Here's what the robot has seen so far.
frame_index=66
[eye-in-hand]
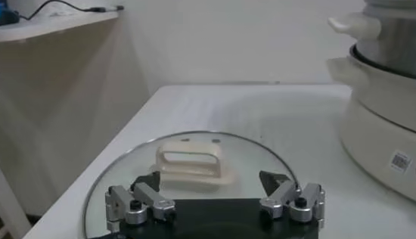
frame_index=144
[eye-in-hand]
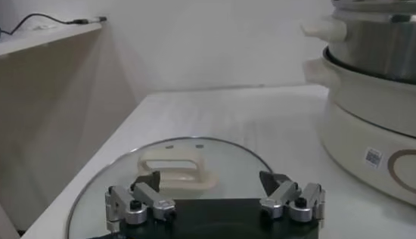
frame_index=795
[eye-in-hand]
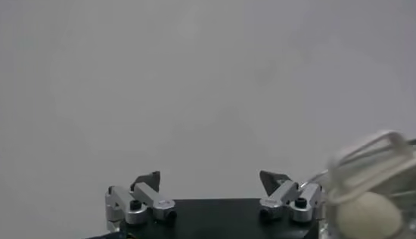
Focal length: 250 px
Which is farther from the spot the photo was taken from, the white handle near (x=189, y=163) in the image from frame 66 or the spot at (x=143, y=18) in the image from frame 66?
spot at (x=143, y=18) in the image from frame 66
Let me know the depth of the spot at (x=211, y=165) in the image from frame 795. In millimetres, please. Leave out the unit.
587
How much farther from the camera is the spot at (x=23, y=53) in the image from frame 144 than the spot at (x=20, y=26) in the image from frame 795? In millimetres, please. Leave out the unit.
144
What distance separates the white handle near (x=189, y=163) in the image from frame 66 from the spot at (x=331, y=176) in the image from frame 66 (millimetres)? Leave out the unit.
197
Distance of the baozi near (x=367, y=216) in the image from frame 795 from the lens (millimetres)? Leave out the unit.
327
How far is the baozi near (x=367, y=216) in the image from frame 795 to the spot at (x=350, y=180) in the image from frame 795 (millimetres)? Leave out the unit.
66
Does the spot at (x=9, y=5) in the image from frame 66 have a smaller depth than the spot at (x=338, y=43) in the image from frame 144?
Nope
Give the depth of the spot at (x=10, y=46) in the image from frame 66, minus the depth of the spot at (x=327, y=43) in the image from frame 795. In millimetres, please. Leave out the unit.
129
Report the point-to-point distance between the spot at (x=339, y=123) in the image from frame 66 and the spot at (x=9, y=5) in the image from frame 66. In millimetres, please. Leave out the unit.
912
